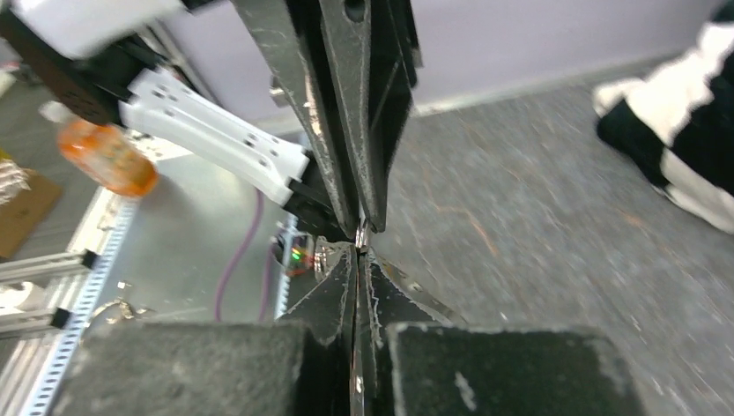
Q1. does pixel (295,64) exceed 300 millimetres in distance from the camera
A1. No.

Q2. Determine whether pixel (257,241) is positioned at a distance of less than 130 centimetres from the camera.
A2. Yes.

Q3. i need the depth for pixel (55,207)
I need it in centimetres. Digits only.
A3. 216.4

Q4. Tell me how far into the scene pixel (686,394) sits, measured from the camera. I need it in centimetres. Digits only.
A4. 35.5

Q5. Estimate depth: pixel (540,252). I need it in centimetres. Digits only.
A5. 47.0

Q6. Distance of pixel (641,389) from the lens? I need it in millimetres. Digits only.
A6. 366

